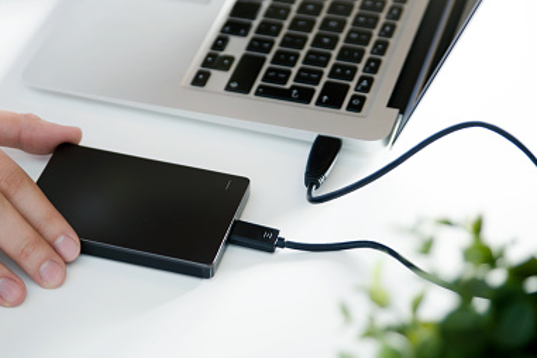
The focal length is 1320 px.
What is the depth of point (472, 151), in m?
0.68
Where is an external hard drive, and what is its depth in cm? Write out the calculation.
Pixel: (144, 209)
Edge pixels: (40, 181), (229, 229)
Span in pixels = sqrt((229 - 40)^2 + (229 - 181)^2) = 195 px
Physical span ≈ 9.6 cm
Depth = focal length * physical span / span in pixels = 1320 * 9.6 / 195 = 65.0 cm
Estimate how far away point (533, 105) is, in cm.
70.9
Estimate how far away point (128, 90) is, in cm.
72.7
